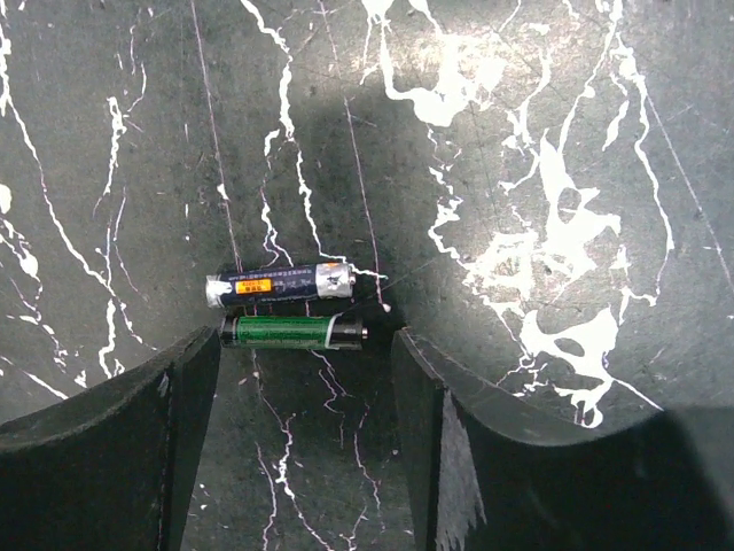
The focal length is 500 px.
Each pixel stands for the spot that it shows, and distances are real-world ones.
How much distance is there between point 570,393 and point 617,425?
19 millimetres

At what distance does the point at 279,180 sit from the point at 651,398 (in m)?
0.13

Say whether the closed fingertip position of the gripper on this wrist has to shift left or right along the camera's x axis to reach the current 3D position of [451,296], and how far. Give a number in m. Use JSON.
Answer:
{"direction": "right", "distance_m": 0.044}

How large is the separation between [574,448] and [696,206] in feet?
0.41

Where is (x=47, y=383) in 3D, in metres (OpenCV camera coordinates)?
(-0.110, 0.037, 0.161)

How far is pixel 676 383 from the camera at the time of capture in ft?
0.51

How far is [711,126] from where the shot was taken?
13.5cm

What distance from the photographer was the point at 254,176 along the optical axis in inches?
5.51

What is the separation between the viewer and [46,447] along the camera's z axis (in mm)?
56

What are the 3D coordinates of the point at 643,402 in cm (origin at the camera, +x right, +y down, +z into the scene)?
(8.4, 3.9, 15.8)

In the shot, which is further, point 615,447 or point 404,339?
point 404,339

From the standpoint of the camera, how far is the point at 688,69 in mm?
131

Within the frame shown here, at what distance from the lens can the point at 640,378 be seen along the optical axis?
0.511ft

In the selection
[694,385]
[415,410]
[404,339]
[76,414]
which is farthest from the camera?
[694,385]

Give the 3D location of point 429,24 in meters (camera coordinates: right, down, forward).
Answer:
(0.016, -0.064, 0.128)

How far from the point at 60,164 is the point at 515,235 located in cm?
13.4

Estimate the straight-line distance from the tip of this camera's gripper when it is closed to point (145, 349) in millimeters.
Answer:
54

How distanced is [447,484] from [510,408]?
1.7 cm

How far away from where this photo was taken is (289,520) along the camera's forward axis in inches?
6.90

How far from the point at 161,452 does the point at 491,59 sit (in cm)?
12.1

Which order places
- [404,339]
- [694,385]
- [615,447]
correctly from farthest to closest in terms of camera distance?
[694,385] > [404,339] > [615,447]

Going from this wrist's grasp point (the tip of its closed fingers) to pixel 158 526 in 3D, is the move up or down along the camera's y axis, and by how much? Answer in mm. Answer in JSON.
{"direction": "down", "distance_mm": 29}

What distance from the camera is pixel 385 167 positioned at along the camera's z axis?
0.455 ft

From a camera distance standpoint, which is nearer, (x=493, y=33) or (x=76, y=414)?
(x=76, y=414)

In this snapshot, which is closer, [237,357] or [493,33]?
[493,33]

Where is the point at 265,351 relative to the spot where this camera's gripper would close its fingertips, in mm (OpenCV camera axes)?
(-13, 5, 8)

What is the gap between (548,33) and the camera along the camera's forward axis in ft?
0.42
